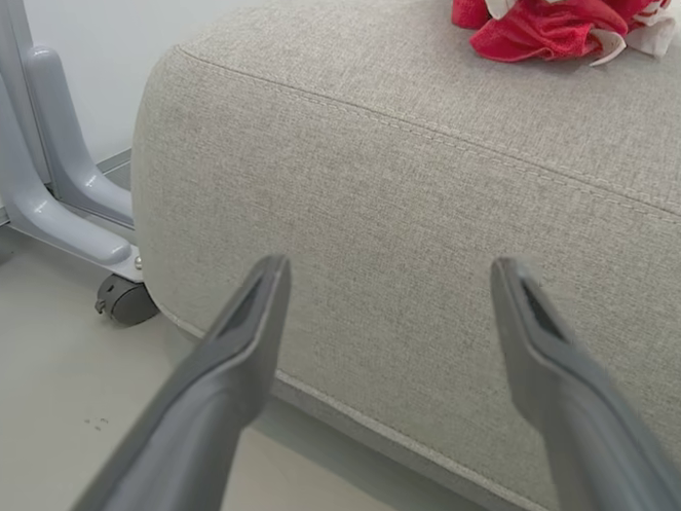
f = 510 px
Distance of the spot at (386, 143) from the lens?
Answer: 10.7 inches.
Tell me the distance from the viewpoint to the spot at (594, 322).
Answer: 9.4 inches.
What depth does the camera see the spot at (67, 332) at?
Answer: 21.4 inches.
